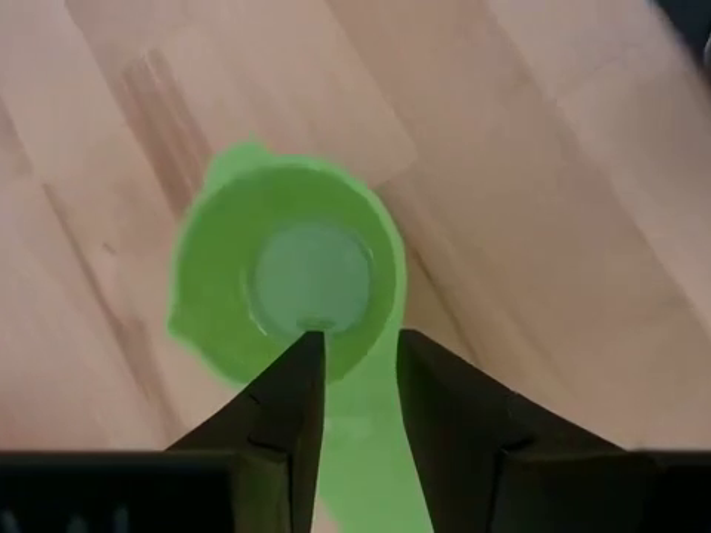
I'm checking: the green measuring cup located at <291, 274> further than 0.12 meters from the camera?
Answer: Yes
I'm checking: pixel <144, 129> further than 0.47 meters from the camera?
Answer: No
I'm checking: pixel <316, 213> further than 0.11 meters from the camera?
Answer: Yes
I'm checking: pixel <236, 165> further than 0.3 meters from the camera?
Answer: No
I'm checking: pixel <615, 150> further than 0.4 meters from the camera?
Answer: No
I'm checking: pixel <656, 381> further than 0.07 meters from the camera?
Answer: Yes
Ranking pixel <430, 401> and pixel <384, 65> by distance from the camera, which comes out farther?
Answer: Pixel <384, 65>
